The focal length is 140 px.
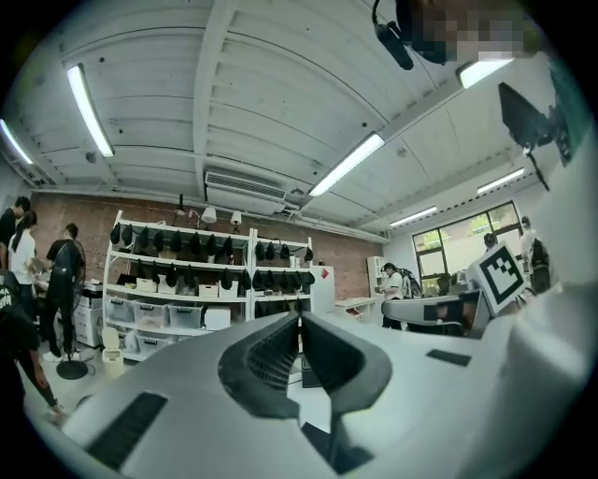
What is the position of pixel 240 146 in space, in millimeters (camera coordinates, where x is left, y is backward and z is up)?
(809, -1704, 1327)

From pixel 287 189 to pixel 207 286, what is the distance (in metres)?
2.171

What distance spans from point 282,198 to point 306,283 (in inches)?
60.67

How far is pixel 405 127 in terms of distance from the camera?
110.1 centimetres

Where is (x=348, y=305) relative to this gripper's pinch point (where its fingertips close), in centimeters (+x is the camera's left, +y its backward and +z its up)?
(-108.8, -271.3, -137.5)

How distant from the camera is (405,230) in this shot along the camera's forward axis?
4229 millimetres

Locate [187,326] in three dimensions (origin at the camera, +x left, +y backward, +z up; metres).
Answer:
(1.453, -1.403, -1.134)

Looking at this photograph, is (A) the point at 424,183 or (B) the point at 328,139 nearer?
(B) the point at 328,139

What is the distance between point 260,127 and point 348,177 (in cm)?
167.3

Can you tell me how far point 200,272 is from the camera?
6.797 feet

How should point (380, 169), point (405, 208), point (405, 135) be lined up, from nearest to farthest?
point (405, 135), point (380, 169), point (405, 208)

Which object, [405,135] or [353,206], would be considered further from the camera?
[353,206]

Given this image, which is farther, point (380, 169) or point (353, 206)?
point (353, 206)

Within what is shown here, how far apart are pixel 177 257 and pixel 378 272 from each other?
16.758 ft

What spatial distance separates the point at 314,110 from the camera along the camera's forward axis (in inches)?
49.85

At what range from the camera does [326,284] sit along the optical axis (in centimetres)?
258.6

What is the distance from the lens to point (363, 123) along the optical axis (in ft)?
4.468

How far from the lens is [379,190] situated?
2.629 m

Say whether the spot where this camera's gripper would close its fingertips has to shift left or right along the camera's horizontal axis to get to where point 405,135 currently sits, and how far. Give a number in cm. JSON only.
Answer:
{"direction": "right", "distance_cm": 145.5}

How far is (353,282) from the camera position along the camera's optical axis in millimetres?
3899

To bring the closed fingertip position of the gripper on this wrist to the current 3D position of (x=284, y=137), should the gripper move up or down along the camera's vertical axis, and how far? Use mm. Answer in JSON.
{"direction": "up", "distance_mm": 1404}

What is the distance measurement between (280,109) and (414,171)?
2.432 meters

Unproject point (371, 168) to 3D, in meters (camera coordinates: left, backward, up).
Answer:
(-1.248, -2.087, 1.208)

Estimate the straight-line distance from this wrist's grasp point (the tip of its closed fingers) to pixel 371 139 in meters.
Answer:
1.758

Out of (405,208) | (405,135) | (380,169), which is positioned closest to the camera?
(405,135)

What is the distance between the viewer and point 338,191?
2760 mm

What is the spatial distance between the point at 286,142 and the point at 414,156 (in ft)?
6.647
